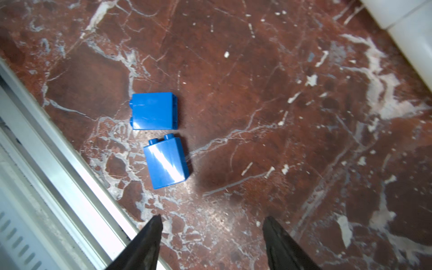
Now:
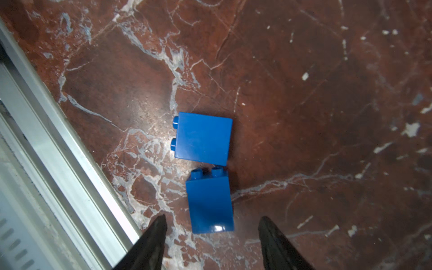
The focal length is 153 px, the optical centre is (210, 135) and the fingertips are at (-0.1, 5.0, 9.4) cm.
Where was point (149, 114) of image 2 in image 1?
[113, 103]
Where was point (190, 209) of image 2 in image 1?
[149, 170]
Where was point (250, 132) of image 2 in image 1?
[193, 104]
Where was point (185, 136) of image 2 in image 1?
[139, 112]
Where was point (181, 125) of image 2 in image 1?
[134, 104]
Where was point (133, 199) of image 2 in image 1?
[108, 175]
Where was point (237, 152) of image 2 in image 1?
[185, 121]
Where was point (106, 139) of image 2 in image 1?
[82, 129]
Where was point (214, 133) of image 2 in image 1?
[160, 105]
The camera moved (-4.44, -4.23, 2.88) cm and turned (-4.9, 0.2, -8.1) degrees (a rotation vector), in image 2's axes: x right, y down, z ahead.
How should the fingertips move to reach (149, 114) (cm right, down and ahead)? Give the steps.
Match in image 1: (113, 103)
Lens distortion: small
Corrected for the turn = (113, 103) rotated by (4.9, -0.2, 8.1) degrees = (116, 75)
Disparity in y = 75 - 114 = -39 px
Pixels from centre = 75 - 135 = -60 px
Depth = (focal length × move down - pixels from centre × move ahead) / disparity = (153 × (-4.23) - (-60) × 2.88) / (-39) = (-647.19 - (-172.8)) / (-39) = -474.39 / (-39) = 12.2 cm
Right of the camera = (x - centre x) × depth / focal length = (149 - 210) × 12.2 / 153 = -4.9 cm
Down from the camera = (y - centre y) × depth / focal length = (114 - 135) × 12.2 / 153 = -1.7 cm
Offset = (right, down, depth) - fingertips = (-4.9, -1.7, 12.2) - (-0.1, 5.0, 9.4) = (-4.8, -6.7, 2.8) cm
Between the fingers? no
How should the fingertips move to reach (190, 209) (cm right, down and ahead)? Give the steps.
Match in image 1: (149, 170)
Lens distortion: small
Corrected for the turn = (149, 170) rotated by (4.9, -0.2, 8.1) degrees = (146, 148)
Disparity in y = 148 - 209 = -61 px
Pixels from centre = 148 - 135 = 13 px
Depth = (focal length × move down - pixels from centre × move ahead) / disparity = (153 × (-4.23) - 13 × 2.88) / (-61) = (-647.19 - 37.44) / (-61) = -684.63 / (-61) = 11.2 cm
Right of the camera ≈ -1.5 cm
Down from the camera ≈ 5.1 cm
Offset = (right, down, depth) - fingertips = (-1.5, 5.1, 11.2) - (-0.1, 5.0, 9.4) = (-1.4, 0.1, 1.8) cm
Between the fingers? no
